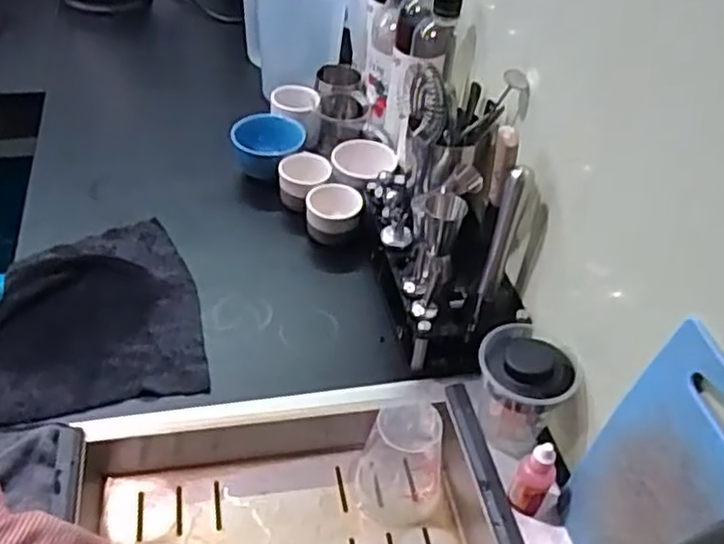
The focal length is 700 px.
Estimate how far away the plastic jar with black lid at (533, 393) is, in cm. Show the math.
Endpoints: (518, 322), (518, 458)
True span ≈ 12.4 cm
Span in the image = 458 − 322 = 136 px
Distance from the camera = focal length × true span ÷ span in the image = 700 × 12.4 ÷ 136 = 63.8 cm
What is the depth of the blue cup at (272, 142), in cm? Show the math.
Endpoints: (229, 139), (306, 139)
True span ≈ 10.1 cm
Span in the image = 306 − 229 = 77 px
Distance from the camera = focal length × true span ÷ span in the image = 700 × 10.1 ÷ 77 = 91.8 cm
